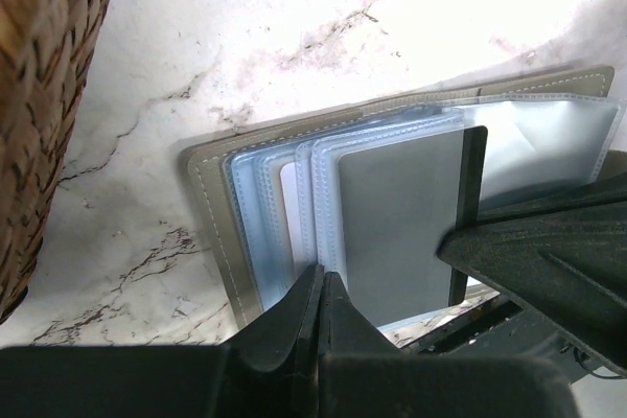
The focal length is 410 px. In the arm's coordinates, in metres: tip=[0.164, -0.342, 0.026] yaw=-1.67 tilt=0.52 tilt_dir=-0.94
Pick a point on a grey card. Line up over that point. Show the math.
Grey card: pixel (400, 187)
Where the gripper would land: (305, 259)
Gap right in the picture ≈ 0.030 m
Gap up in the picture ≈ 0.032 m
Picture right, in the arm's axes = (cos(yaw), sin(yaw)) = (cos(-1.67), sin(-1.67)) = (-0.099, -0.995)
Picture up, in the arm's axes = (-sin(yaw), cos(yaw)) = (0.995, -0.099)
Move = gap right * picture right + gap up * picture up = 0.030 * (-0.099, -0.995) + 0.032 * (0.995, -0.099) = (0.029, -0.033) m
New position = tip + move = (0.164, -0.342) + (0.029, -0.033) = (0.193, -0.375) m
Length of the move = sqrt(0.029^2 + (-0.033)^2) = 0.044 m
Lined up to begin with (within 0.02 m)? 0.044 >= 0.02, so no
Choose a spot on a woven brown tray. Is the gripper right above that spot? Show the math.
Woven brown tray: pixel (52, 13)
Where the gripper would land: (305, 259)
Gap right in the picture ≈ -0.049 m
Gap up in the picture ≈ 0.090 m
Picture right, in the arm's axes = (cos(yaw), sin(yaw)) = (cos(-1.67), sin(-1.67)) = (-0.099, -0.995)
Picture up, in the arm's axes = (-sin(yaw), cos(yaw)) = (0.995, -0.099)
Move = gap right * picture right + gap up * picture up = -0.049 * (-0.099, -0.995) + 0.090 * (0.995, -0.099) = (0.094, 0.040) m
New position = tip + move = (0.164, -0.342) + (0.094, 0.040) = (0.258, -0.302) m
Length of the move = sqrt(0.094^2 + 0.040^2) = 0.102 m
Lined up (within 0.02 m)? 0.102 >= 0.02, so no
